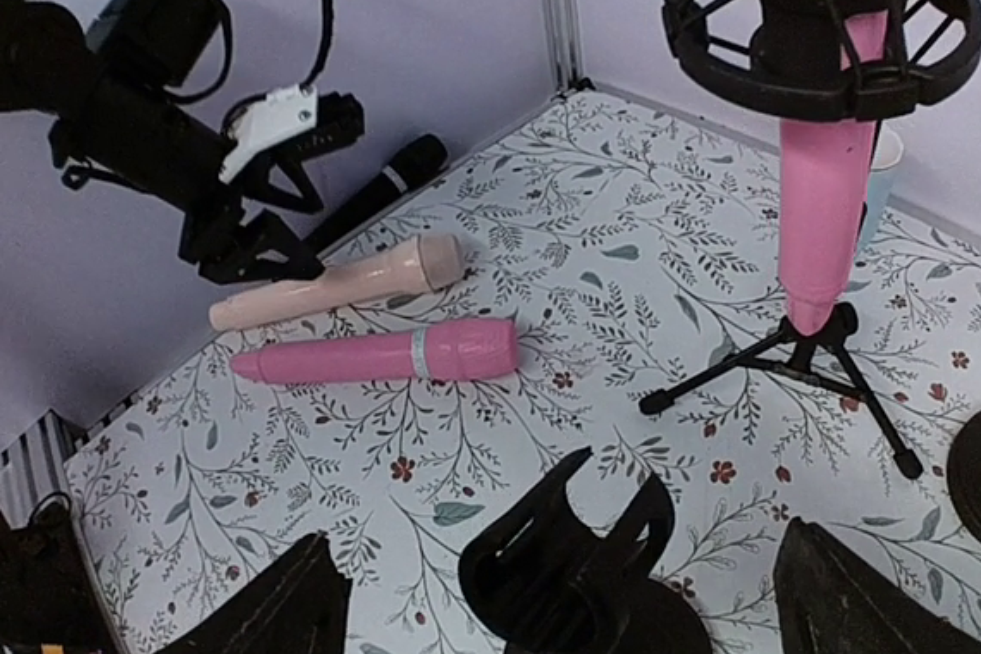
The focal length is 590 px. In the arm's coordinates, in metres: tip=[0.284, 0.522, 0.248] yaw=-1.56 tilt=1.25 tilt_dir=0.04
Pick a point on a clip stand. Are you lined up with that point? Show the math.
Clip stand: pixel (579, 610)
Spot straight below the gripper: (572, 598)
Offset right in the image: about 0.001 m
Offset up in the image: about 0.000 m
Image right, in the arm's axes = (cos(yaw), sin(yaw)) = (cos(-1.56), sin(-1.56)) = (0.011, -1.000)
Image up, in the arm's axes = (-sin(yaw), cos(yaw)) = (1.000, 0.011)
Move = offset right * image right + offset up * image up = 0.001 * (0.011, -1.000) + 0.000 * (1.000, 0.011) = (0.000, -0.001) m
New position = tip + move = (0.284, 0.522) + (0.000, -0.001) = (0.284, 0.521) m
Distance to move = sqrt(0.000^2 + (-0.001)^2) = 0.001 m
Lined up (within 0.02 m)? 0.001 < 0.02, so yes
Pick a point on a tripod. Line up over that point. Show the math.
Tripod: pixel (844, 331)
Spot straight below the gripper: (572, 598)
Offset right in the image: about 0.158 m
Offset up in the image: about 0.172 m
Image right, in the arm's axes = (cos(yaw), sin(yaw)) = (cos(-1.56), sin(-1.56)) = (0.011, -1.000)
Image up, in the arm's axes = (-sin(yaw), cos(yaw)) = (1.000, 0.011)
Move = offset right * image right + offset up * image up = 0.158 * (0.011, -1.000) + 0.172 * (1.000, 0.011) = (0.174, -0.156) m
New position = tip + move = (0.284, 0.522) + (0.174, -0.156) = (0.458, 0.366) m
Distance to move = sqrt(0.174^2 + (-0.156)^2) = 0.234 m
Lined up before the move (within 0.02 m)? 0.234 >= 0.02, so no
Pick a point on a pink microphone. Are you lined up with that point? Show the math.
Pink microphone: pixel (465, 348)
Spot straight below the gripper: (572, 598)
Offset right in the image: about -0.080 m
Offset up in the image: about 0.213 m
Image right, in the arm's axes = (cos(yaw), sin(yaw)) = (cos(-1.56), sin(-1.56)) = (0.011, -1.000)
Image up, in the arm's axes = (-sin(yaw), cos(yaw)) = (1.000, 0.011)
Move = offset right * image right + offset up * image up = -0.080 * (0.011, -1.000) + 0.213 * (1.000, 0.011) = (0.212, 0.082) m
New position = tip + move = (0.284, 0.522) + (0.212, 0.082) = (0.496, 0.604) m
Distance to move = sqrt(0.212^2 + 0.082^2) = 0.227 m
Lined up (within 0.02 m)? 0.227 >= 0.02, so no
